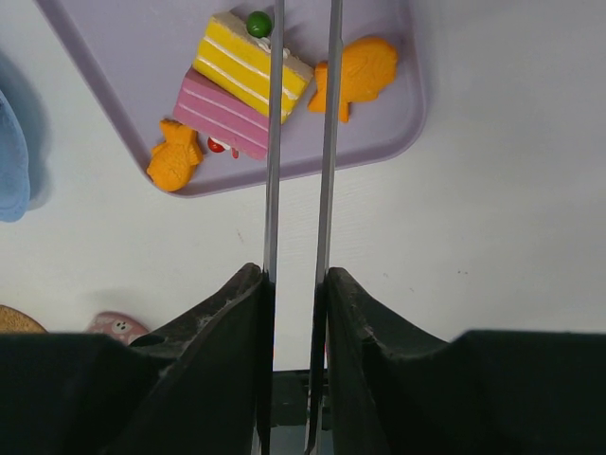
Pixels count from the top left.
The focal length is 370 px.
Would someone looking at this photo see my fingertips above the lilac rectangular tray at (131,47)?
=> no
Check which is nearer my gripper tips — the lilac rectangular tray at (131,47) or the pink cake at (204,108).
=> the pink cake
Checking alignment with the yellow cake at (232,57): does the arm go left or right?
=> left
